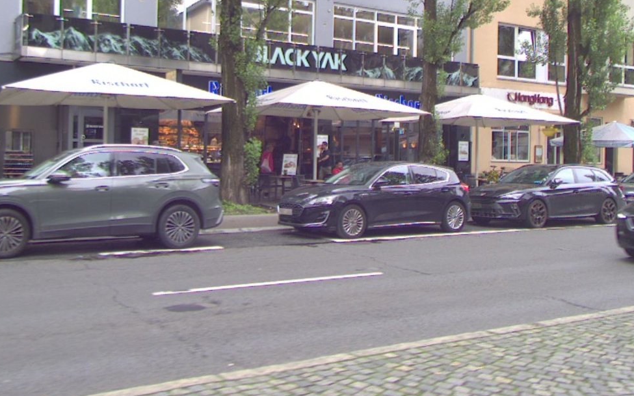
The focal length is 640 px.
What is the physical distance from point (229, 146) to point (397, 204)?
5547 mm

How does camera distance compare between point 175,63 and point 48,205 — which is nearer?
point 48,205

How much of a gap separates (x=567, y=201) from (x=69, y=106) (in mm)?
15136

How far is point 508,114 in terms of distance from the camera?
2506 cm

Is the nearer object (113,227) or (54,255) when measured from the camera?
(54,255)

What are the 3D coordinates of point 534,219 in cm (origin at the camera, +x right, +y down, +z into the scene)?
(493, 44, 1518)

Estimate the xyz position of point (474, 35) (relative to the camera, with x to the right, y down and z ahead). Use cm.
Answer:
(708, -710, 2914)

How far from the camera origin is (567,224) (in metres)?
15.1

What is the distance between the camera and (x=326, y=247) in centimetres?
1030

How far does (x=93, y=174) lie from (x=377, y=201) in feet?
18.2

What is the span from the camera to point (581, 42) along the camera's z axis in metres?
24.2

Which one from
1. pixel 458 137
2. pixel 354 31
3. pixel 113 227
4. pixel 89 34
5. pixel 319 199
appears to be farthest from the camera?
pixel 354 31

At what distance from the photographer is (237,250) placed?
9950mm

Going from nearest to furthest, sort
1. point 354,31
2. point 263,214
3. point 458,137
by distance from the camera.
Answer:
point 263,214 → point 458,137 → point 354,31

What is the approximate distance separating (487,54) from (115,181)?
23.4 meters

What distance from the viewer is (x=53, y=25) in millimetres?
17980

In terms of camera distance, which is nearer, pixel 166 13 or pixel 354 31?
pixel 166 13

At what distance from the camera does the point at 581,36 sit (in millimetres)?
24198

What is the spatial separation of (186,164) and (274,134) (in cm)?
2287

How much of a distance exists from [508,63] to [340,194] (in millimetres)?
21477

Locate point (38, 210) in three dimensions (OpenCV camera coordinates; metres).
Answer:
(-4.13, 0.18, 9.25)

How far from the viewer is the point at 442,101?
22827mm

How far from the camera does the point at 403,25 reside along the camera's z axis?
27016mm
